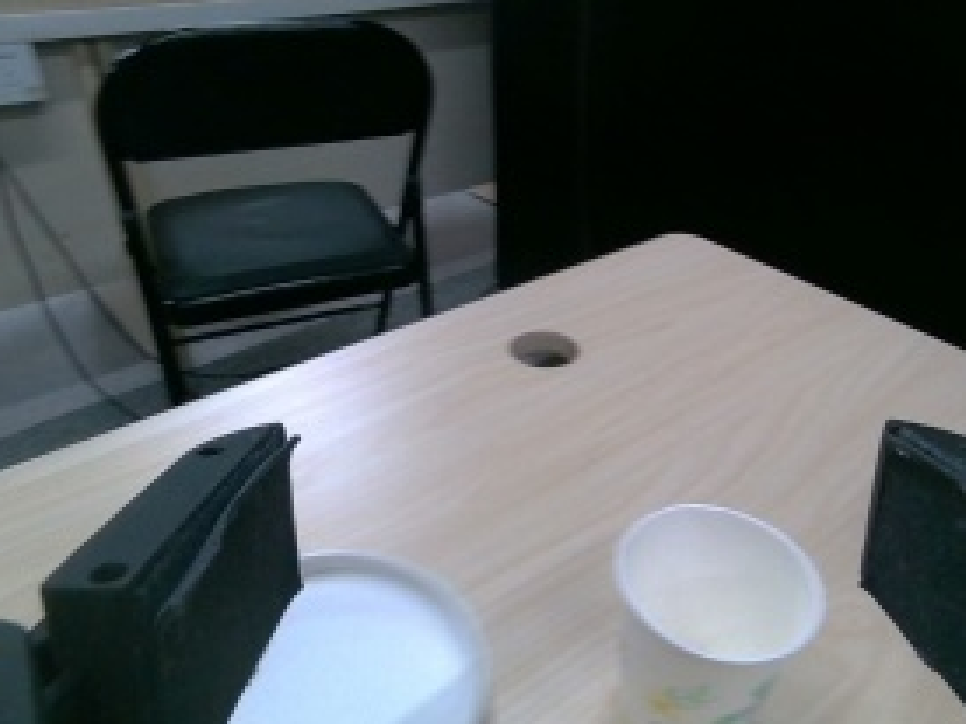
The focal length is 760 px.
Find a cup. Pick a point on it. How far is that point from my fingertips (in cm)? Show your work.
Where the fingertips would meet: pixel (577, 459), depth ~ 11.2 cm
Cup: pixel (712, 627), depth ~ 31.3 cm
Ahead = object depth - fingertip depth = 31.3 - 11.2 = 20.1 cm
Right of the fingertips ~ 7.5 cm
Down from the fingertips ~ 8.2 cm
Distance = sqrt(ahead**2 + right**2 + down**2) = sqrt(20.1**2 + 7.5**2 + 8.2**2) = 23.0 cm
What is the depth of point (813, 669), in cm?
33.3
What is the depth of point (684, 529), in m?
0.299
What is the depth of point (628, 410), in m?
0.482
